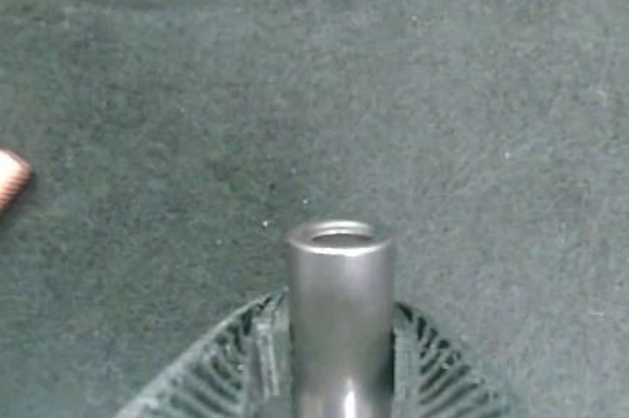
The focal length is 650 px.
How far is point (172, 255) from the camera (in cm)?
16.4
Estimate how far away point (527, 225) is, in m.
0.156
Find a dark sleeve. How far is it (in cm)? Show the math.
Pixel: (342, 265)
Opposite edges: (292, 330), (391, 330)
Apparent span = 391 - 292 = 99 px
Actual span ≈ 1.7 cm
Distance = focal length * actual span / apparent span = 650 * 1.7 / 99 = 11.2 cm
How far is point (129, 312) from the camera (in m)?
0.164
